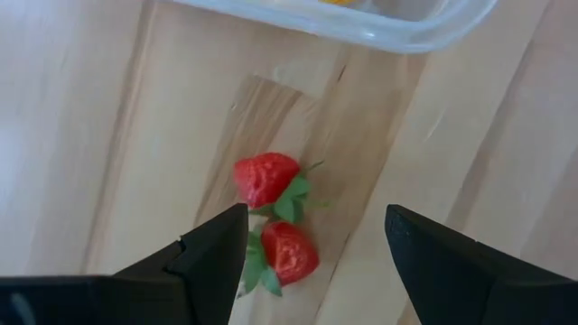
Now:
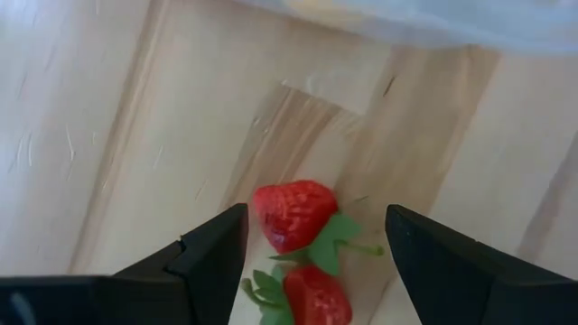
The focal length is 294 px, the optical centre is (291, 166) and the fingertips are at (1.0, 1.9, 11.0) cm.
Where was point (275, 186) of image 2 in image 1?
[249, 158]
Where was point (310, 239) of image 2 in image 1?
[275, 197]
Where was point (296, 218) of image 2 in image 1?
[263, 181]
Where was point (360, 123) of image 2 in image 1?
[319, 105]
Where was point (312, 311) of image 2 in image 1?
[281, 255]
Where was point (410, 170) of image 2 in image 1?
[362, 140]
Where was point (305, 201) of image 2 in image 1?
[270, 168]
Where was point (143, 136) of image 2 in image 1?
[141, 125]
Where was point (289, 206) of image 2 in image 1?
[257, 173]
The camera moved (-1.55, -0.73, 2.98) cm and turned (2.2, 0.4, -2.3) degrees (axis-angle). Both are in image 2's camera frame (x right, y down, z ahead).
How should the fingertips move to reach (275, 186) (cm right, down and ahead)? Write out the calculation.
Match in image 1: (249, 158)
Lens distortion: small
Without the rotation = (249, 158) rotated by (-2.2, -0.4, 2.3) degrees = (247, 168)
Shift in x = 247 - 275 = -28 px
Pixels from centre = 247 - 291 = -44 px
Depth = (focal length * move right - pixels from centre * move ahead) / shift = (294 * (-1.55) - (-44) * 2.98) / (-28) = (-455.7 - (-131.12)) / (-28) = -324.58 / (-28) = 11.6 cm
Right of the camera = (x - centre x) * depth / focal length = (275 - 291) * 11.6 / 294 = -0.6 cm
Down from the camera = (y - centre y) * depth / focal length = (186 - 166) * 11.6 / 294 = 0.8 cm
Offset = (right, down, depth) - fingertips = (-0.6, 0.8, 11.6) - (1.0, 1.9, 11.0) = (-1.6, -1.1, 0.6) cm
Between the fingers? maybe
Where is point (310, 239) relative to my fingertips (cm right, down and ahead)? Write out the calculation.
Match in image 1: (275, 197)
Lens distortion: small
Without the rotation = (275, 197) rotated by (-2.2, -0.4, 2.3) degrees = (271, 208)
Shift in x = 271 - 310 = -39 px
Pixels from centre = 271 - 291 = -20 px
Depth = (focal length * move right - pixels from centre * move ahead) / shift = (294 * (-1.55) - (-20) * 2.98) / (-39) = (-455.7 - (-59.6)) / (-39) = -396.1 / (-39) = 10.2 cm
Right of the camera = (x - centre x) * depth / focal length = (310 - 291) * 10.2 / 294 = 0.7 cm
Down from the camera = (y - centre y) * depth / focal length = (239 - 166) * 10.2 / 294 = 2.5 cm
Offset = (right, down, depth) - fingertips = (0.7, 2.5, 10.2) - (1.0, 1.9, 11.0) = (-0.3, 0.6, -0.8) cm
Between the fingers? yes
